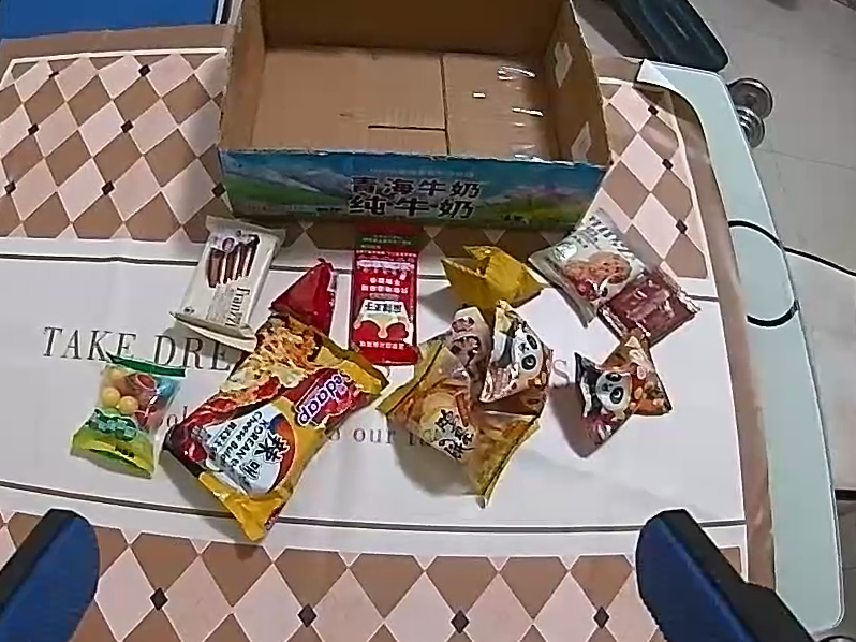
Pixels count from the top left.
(1) If paper is unrolled rightward across the image from beyond both, which of the cookie pack at (591, 264) or the red sachet at (387, 291) vanishes under it first?
Solution: the red sachet
(2) Starting from the centre of the picture, which direction leads toward the cookie pack at (591, 264), right or left?
Solution: right
(3) Scanning this image right to left, as in Arabic, would you reach the green candy bag at (130, 414) after or before the centre?
Solution: after
